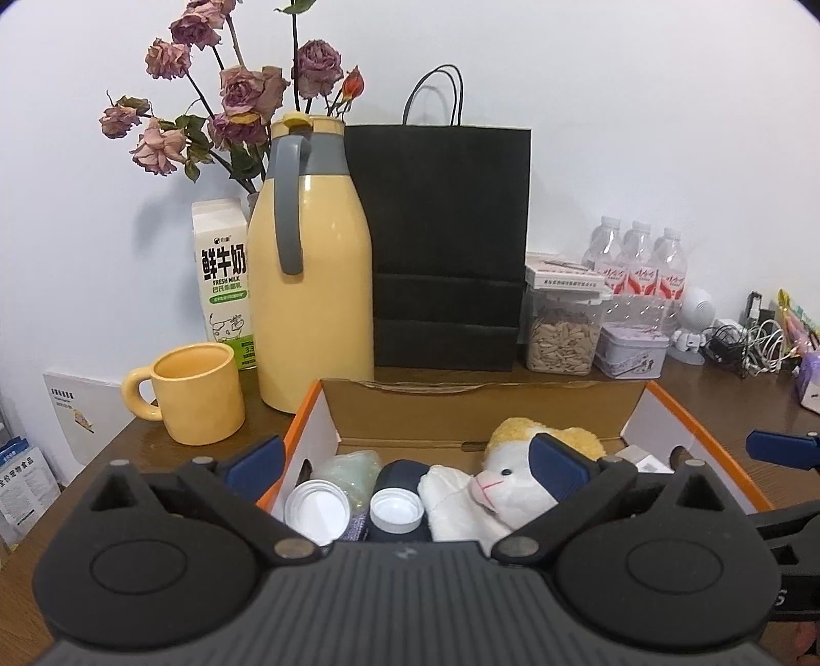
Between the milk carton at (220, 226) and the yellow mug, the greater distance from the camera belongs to the milk carton.
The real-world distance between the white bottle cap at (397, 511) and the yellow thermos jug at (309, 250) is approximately 24.5 centimetres.
